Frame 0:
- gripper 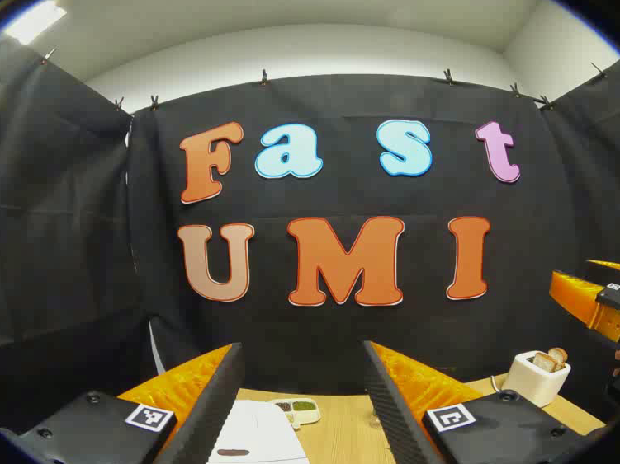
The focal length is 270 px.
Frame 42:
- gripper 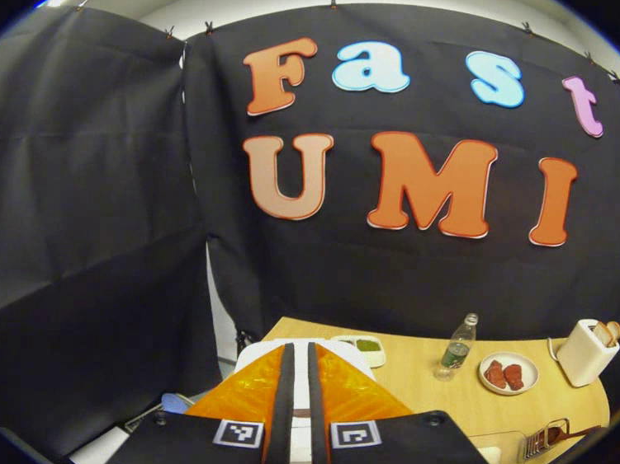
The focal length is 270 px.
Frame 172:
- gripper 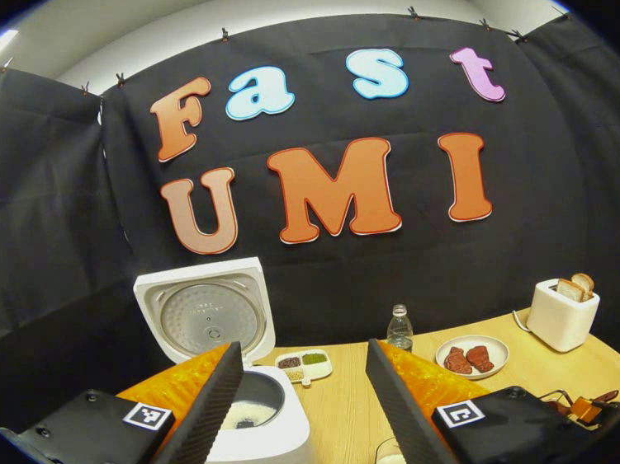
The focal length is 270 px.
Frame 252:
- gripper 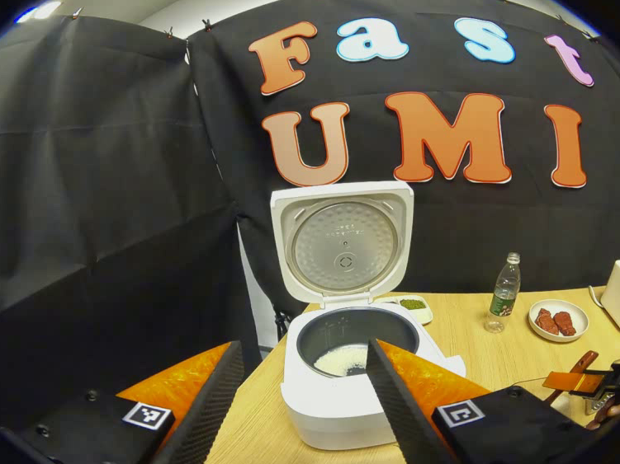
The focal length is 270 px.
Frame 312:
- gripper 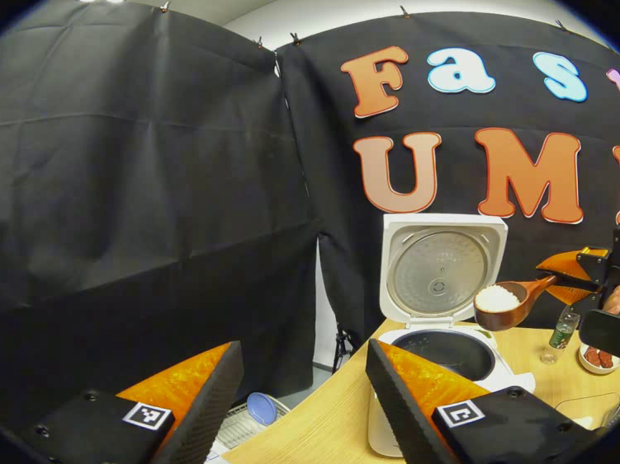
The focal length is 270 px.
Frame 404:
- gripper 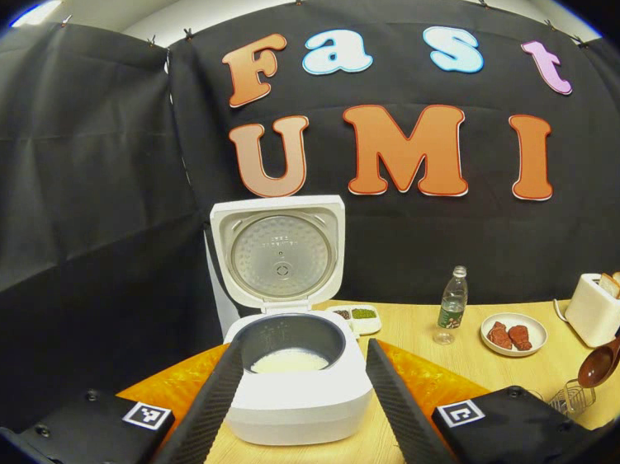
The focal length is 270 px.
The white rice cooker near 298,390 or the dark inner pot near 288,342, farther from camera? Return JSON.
{"estimate": "dark inner pot"}

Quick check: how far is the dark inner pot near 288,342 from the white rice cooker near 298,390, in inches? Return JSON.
{"estimate_in": 10.8}

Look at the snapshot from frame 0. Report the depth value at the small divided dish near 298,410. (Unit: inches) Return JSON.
{"estimate_in": 24.9}

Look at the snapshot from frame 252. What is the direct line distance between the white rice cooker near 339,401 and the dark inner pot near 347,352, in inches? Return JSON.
{"estimate_in": 10.9}

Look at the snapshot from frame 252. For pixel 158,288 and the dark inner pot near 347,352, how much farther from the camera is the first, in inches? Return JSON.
{"estimate_in": 6.3}

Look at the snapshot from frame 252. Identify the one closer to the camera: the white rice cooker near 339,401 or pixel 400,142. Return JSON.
{"estimate": "white rice cooker near 339,401"}

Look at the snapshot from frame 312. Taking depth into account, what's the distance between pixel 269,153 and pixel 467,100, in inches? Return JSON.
{"estimate_in": 28.9}

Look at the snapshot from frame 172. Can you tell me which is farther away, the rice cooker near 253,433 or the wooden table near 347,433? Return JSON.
{"estimate": "wooden table"}

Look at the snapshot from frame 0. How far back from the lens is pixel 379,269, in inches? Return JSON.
{"estimate_in": 30.1}

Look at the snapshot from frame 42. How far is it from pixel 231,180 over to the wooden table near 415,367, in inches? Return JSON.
{"estimate_in": 38.3}

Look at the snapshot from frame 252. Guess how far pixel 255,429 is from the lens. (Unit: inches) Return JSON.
{"estimate_in": 13.3}

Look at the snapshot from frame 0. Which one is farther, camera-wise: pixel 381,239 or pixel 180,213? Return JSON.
{"estimate": "pixel 180,213"}

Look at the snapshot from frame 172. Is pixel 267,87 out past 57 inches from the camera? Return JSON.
{"estimate": false}

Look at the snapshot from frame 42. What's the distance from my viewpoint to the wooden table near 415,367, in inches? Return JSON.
{"estimate_in": 23.2}

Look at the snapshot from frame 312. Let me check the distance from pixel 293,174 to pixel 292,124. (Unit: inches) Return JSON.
{"estimate_in": 11.5}

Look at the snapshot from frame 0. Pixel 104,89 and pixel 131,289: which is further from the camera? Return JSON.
{"estimate": "pixel 104,89"}

